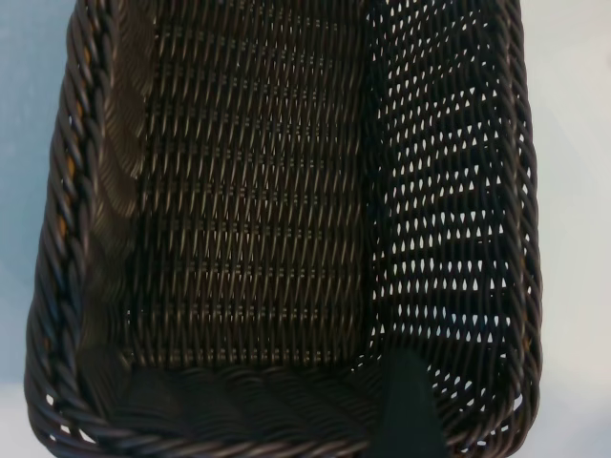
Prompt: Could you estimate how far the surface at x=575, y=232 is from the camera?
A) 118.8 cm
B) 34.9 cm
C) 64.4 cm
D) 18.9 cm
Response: B

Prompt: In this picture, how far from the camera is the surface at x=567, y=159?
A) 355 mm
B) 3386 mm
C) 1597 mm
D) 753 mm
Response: A

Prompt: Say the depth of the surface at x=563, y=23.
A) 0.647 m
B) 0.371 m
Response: B

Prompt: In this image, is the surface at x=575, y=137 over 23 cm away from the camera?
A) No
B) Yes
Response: B

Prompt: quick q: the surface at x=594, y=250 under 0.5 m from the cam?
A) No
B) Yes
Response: B

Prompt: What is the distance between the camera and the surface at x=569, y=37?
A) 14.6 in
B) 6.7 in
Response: A

